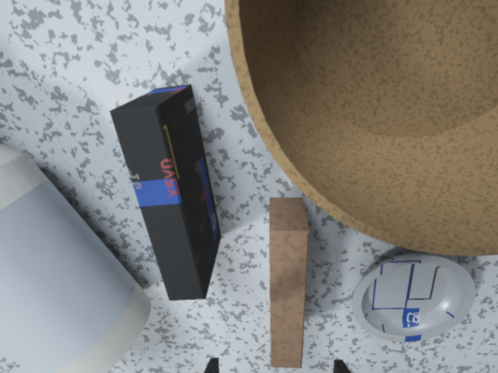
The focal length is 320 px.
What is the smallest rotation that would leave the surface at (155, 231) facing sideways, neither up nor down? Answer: 90 degrees
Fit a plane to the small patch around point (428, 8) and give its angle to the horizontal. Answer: 0 degrees
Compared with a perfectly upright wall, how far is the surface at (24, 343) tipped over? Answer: 81 degrees
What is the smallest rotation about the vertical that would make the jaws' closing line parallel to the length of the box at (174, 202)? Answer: 83 degrees
